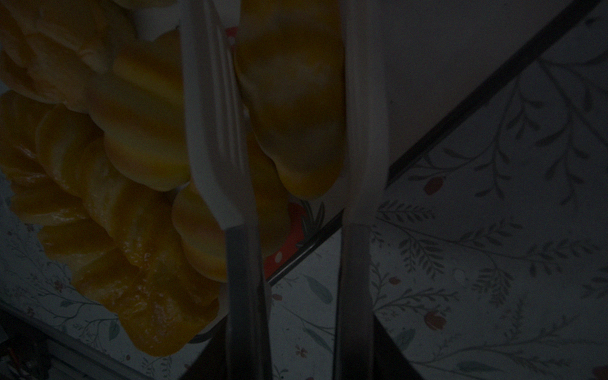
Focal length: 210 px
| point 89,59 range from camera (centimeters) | 13.3 |
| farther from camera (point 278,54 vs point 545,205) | point 545,205 |
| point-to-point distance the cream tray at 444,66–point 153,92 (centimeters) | 14.6 |
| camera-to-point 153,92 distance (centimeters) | 10.6 |
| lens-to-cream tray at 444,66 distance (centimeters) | 10.6 |
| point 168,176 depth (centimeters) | 12.7 |
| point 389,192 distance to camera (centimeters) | 12.8 |
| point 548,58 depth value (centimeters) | 9.7 |
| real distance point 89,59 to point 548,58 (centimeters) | 25.0 |
